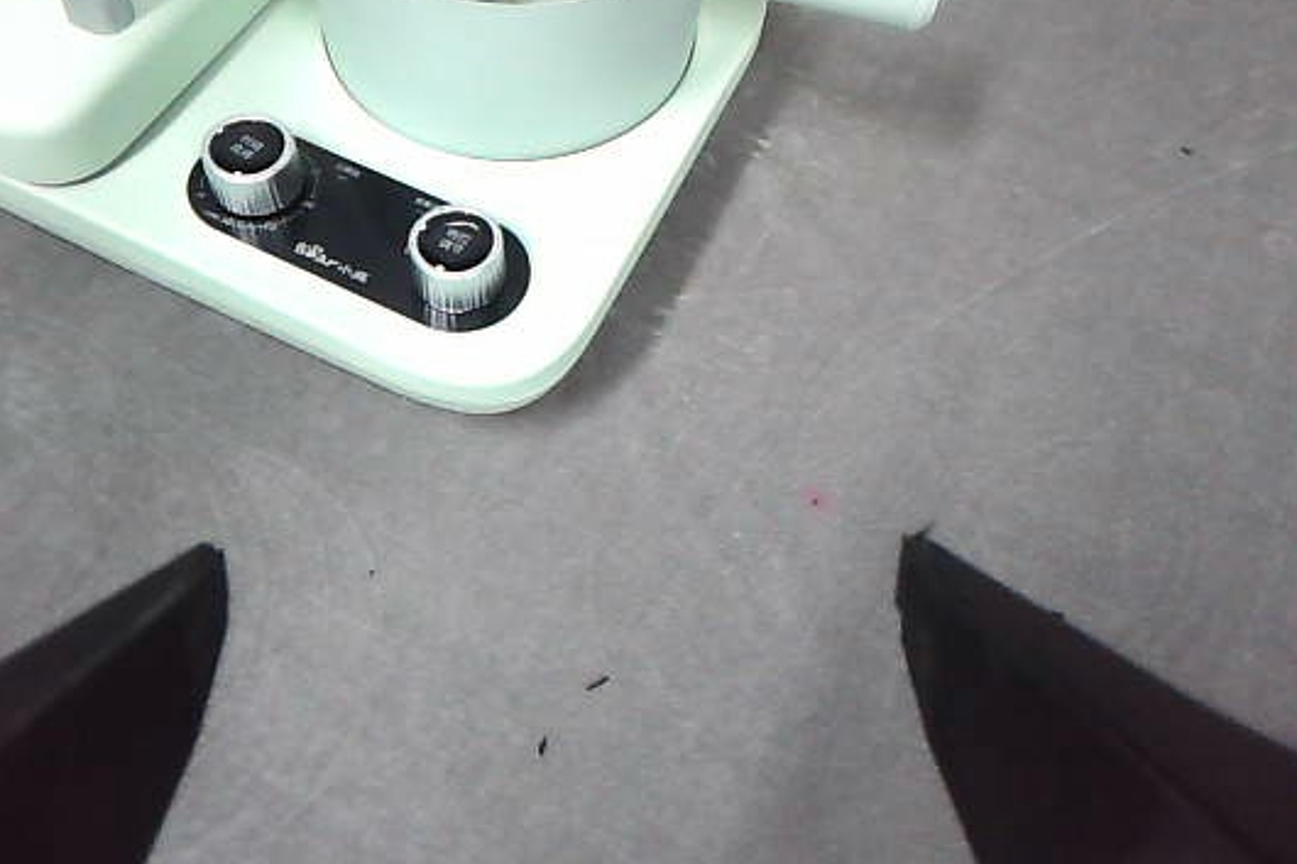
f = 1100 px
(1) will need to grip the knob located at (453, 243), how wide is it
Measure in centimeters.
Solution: About 3.2 centimeters.
